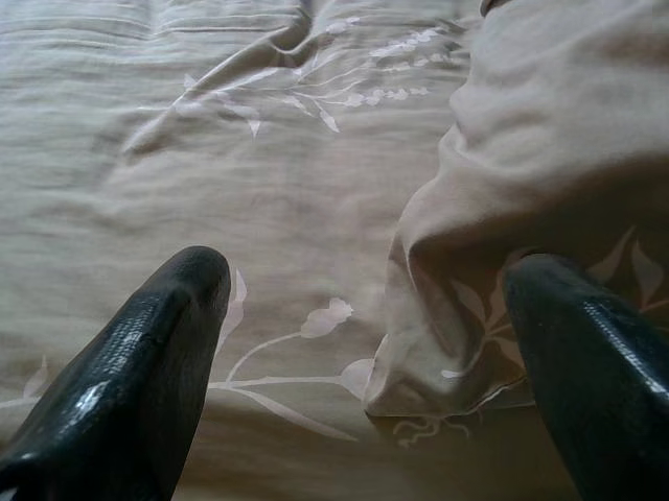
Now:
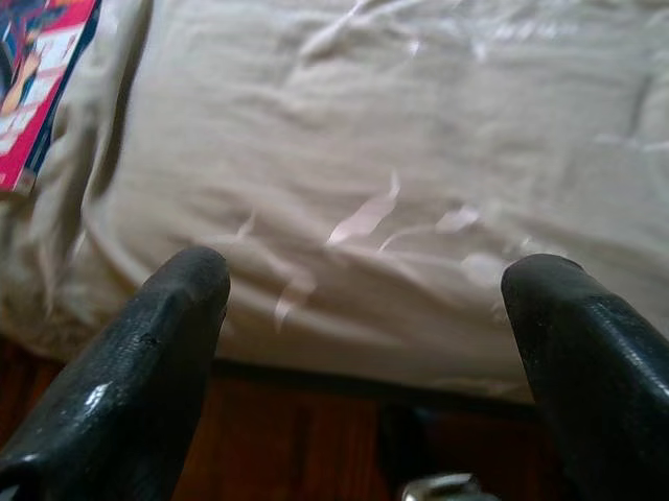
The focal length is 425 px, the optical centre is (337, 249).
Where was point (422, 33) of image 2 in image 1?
[262, 112]
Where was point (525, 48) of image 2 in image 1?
[378, 113]
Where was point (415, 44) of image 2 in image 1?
[255, 124]
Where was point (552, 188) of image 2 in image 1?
hidden
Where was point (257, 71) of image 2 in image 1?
[65, 175]
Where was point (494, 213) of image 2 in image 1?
[372, 302]
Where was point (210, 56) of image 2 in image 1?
[4, 165]
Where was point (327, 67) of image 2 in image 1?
[153, 160]
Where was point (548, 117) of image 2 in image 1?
[416, 179]
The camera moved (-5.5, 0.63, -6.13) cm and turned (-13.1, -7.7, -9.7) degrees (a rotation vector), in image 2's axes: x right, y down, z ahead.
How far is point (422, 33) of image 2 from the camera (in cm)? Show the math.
Same point in image 1: (262, 112)
Lens distortion: small
With the camera's turn undone = (262, 112) rotated by (13.1, 7.7, 9.7) degrees = (350, -11)
Shift in x = 350 - 422 = -72 px
Pixels from centre = 350 - 337 = 13 px
Depth = (focal length * move right - pixels from centre * move ahead) / shift = (425 * (-5.5) - 13 * (-6.13)) / (-72) = (-2337.5 - (-79.69)) / (-72) = -2257.81 / (-72) = 31.4 cm
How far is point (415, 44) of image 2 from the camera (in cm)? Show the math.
Same point in image 1: (255, 124)
Lens distortion: small
With the camera's turn undone = (255, 124) rotated by (13.1, 7.7, 9.7) degrees = (340, 3)
Shift in x = 340 - 415 = -75 px
Pixels from centre = 340 - 337 = 3 px
Depth = (focal length * move right - pixels from centre * move ahead) / shift = (425 * (-5.5) - 3 * (-6.13)) / (-75) = (-2337.5 - (-18.39)) / (-75) = -2319.11 / (-75) = 30.9 cm
